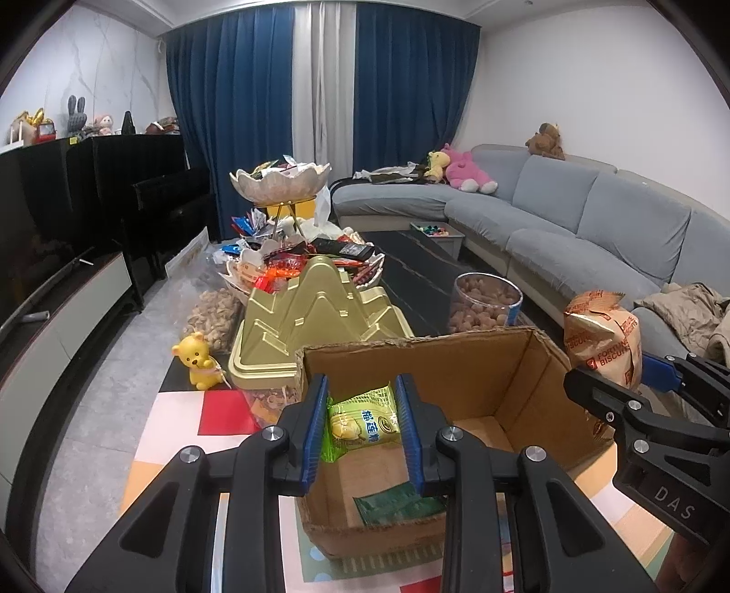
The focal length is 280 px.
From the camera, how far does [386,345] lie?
231mm

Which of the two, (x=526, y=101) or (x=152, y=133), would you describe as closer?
(x=152, y=133)

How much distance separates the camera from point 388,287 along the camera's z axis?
2.094ft

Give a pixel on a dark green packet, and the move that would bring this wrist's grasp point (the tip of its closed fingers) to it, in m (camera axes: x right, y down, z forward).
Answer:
(402, 504), offset (0.038, 0.148, 0.086)

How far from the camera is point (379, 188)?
1.820 metres

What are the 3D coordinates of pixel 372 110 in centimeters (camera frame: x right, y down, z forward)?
(9.4, -180.6, 207.6)

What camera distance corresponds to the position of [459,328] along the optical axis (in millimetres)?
354

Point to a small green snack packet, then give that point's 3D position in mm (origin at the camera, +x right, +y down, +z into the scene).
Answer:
(363,422), at (1, 45, 106)

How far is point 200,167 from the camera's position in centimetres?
189.5

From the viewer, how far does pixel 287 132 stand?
78.93 inches

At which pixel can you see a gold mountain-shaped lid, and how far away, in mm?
(320, 305), 266 mm

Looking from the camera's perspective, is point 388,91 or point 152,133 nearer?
point 152,133

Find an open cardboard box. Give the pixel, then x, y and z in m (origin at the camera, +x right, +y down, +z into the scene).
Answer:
[516,378], at (0.174, 0.077, 0.276)

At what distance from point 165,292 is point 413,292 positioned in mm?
1656

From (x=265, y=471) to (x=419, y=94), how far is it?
115.46 inches

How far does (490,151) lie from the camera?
6.792 feet

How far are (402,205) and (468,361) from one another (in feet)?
5.523

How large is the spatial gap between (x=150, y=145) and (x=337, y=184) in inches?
61.49

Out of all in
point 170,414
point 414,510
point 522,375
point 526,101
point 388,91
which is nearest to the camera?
point 414,510

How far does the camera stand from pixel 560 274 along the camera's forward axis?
2.814 ft

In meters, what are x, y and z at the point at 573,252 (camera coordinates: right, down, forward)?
(0.833, -0.229, 0.856)
